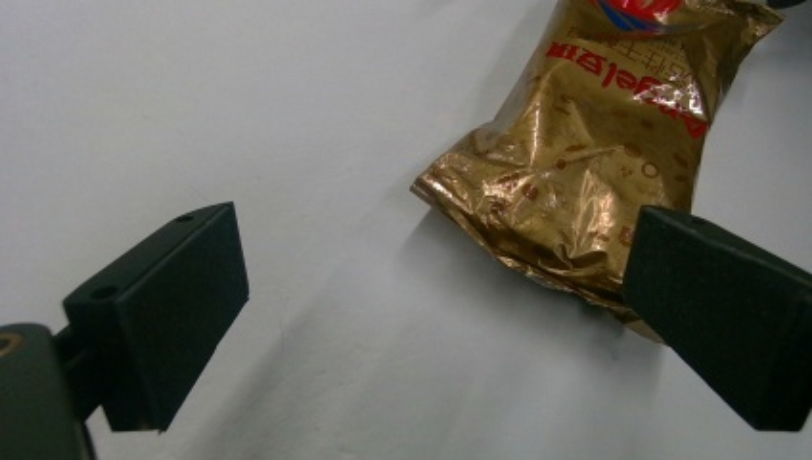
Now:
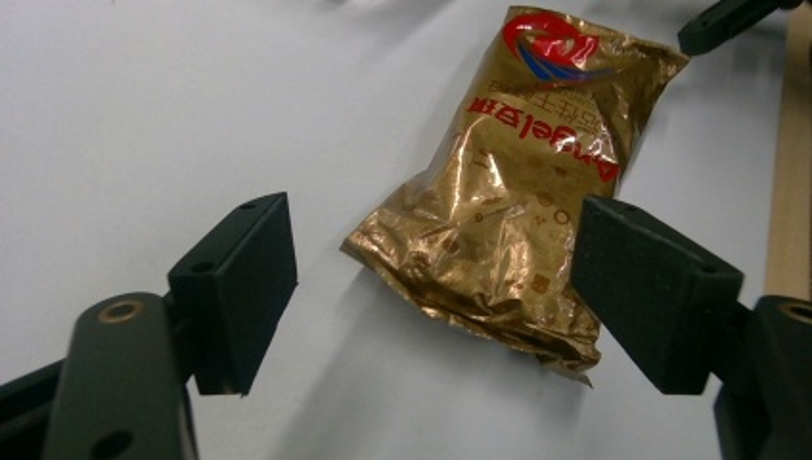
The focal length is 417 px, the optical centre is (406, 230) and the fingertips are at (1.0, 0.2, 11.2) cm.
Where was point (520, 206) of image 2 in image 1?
[605, 156]
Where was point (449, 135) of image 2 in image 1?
[525, 79]
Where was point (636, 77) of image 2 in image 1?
[726, 33]
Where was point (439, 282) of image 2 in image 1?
[516, 230]
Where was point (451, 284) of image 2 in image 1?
[529, 233]
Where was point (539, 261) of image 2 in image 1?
[626, 213]
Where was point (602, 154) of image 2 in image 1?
[689, 109]
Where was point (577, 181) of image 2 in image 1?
[664, 134]
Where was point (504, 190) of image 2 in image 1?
[588, 138]
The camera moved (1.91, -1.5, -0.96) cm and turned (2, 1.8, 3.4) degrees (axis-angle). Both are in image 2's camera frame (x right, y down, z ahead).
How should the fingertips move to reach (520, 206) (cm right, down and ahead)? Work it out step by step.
Match in image 1: (605, 156)
Lens distortion: small
Without the rotation = (605, 156) rotated by (-2, -1.8, -3.4) degrees = (584, 161)
Parallax in x = 584 - 520 = 64 px
Pixels from centre = 584 - 406 = 178 px
Depth = (focal length * move right - pixels from centre * move ahead) / parallax = (417 * 1.91 - 178 * (-0.96)) / 64 = (796.47 - (-170.88)) / 64 = 967.35 / 64 = 15.1 cm
Right of the camera = (x - centre x) * depth / focal length = (520 - 406) * 15.1 / 417 = 4.1 cm
Down from the camera = (y - centre y) * depth / focal length = (206 - 230) * 15.1 / 417 = -0.9 cm
Offset = (right, down, depth) - fingertips = (4.1, -0.9, 15.1) - (1.0, 0.2, 11.2) = (3.1, -1.1, 3.9) cm
Between the fingers? no
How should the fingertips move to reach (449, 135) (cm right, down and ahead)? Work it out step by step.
Match in image 1: (525, 79)
Lens distortion: small
Without the rotation = (525, 79) rotated by (-2, -1.8, -3.4) degrees = (501, 90)
Parallax in x = 501 - 449 = 52 px
Pixels from centre = 501 - 406 = 95 px
Depth = (focal length * move right - pixels from centre * move ahead) / parallax = (417 * 1.91 - 95 * (-0.96)) / 52 = (796.47 - (-91.2)) / 52 = 887.67 / 52 = 17.1 cm
Right of the camera = (x - centre x) * depth / focal length = (449 - 406) * 17.1 / 417 = 1.8 cm
Down from the camera = (y - centre y) * depth / focal length = (135 - 230) * 17.1 / 417 = -3.9 cm
Offset = (right, down, depth) - fingertips = (1.8, -3.9, 17.1) - (1.0, 0.2, 11.2) = (0.8, -4.1, 5.9) cm
Between the fingers? no
